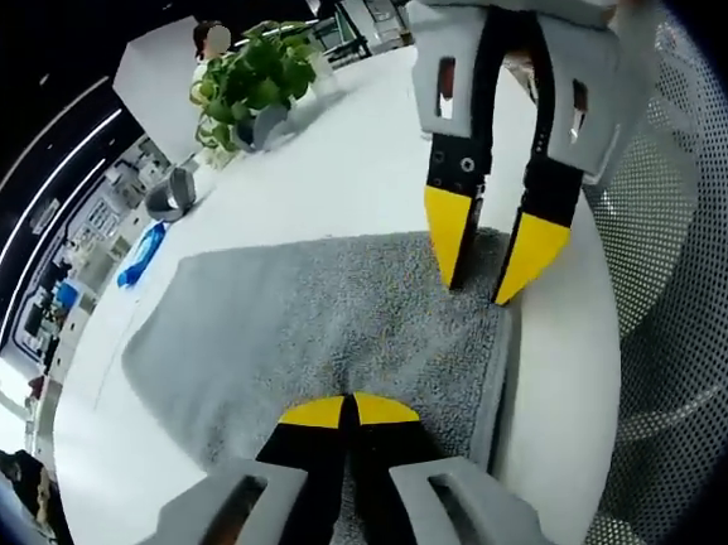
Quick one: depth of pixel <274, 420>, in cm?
12.2 cm
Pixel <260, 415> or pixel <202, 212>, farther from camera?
Pixel <202, 212>
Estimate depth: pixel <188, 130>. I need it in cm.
233.7 cm
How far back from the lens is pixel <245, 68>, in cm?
41.3 cm
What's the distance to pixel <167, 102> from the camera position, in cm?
200.6 cm
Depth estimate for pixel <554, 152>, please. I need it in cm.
7.3 cm
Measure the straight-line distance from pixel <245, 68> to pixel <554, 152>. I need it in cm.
62.0 cm
